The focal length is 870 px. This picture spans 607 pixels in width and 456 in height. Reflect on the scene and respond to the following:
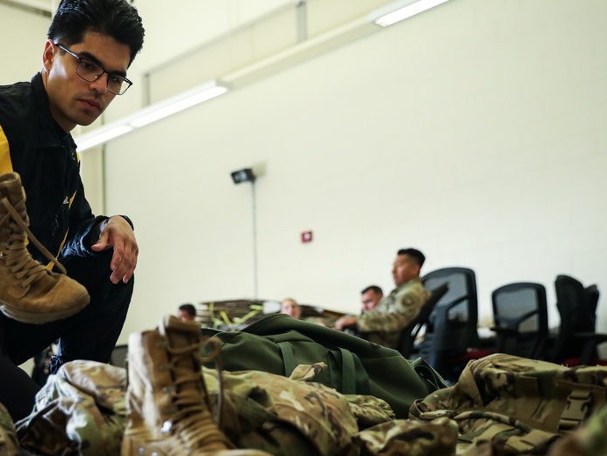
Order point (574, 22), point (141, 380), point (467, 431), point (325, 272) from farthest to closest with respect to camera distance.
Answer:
point (325, 272), point (574, 22), point (467, 431), point (141, 380)

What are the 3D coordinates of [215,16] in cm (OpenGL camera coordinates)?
(-93, 223, -912)

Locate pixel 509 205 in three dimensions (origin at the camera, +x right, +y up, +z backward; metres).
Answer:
(1.55, 0.17, -6.62)

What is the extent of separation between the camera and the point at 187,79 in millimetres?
9535

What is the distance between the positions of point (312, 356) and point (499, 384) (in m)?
0.48

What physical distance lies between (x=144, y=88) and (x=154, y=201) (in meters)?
1.35

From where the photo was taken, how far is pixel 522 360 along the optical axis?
1973 millimetres

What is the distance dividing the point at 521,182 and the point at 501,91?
2.46 ft

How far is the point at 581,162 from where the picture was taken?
6.26 metres

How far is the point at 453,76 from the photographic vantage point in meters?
7.12

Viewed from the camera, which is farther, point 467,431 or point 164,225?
point 164,225

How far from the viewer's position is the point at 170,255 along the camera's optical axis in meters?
9.53

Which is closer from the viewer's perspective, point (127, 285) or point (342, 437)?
point (342, 437)

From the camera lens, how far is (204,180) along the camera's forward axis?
362 inches

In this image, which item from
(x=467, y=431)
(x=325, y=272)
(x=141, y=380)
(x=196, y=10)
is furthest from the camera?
(x=196, y=10)

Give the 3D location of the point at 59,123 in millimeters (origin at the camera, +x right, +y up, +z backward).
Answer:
(-676, 289, -2384)

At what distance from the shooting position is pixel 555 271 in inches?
247

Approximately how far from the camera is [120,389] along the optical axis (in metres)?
1.60

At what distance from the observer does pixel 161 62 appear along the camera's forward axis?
972 centimetres

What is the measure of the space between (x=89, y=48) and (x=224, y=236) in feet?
21.7

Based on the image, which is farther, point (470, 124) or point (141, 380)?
point (470, 124)

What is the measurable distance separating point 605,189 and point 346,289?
8.16ft

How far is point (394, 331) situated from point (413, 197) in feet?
5.99
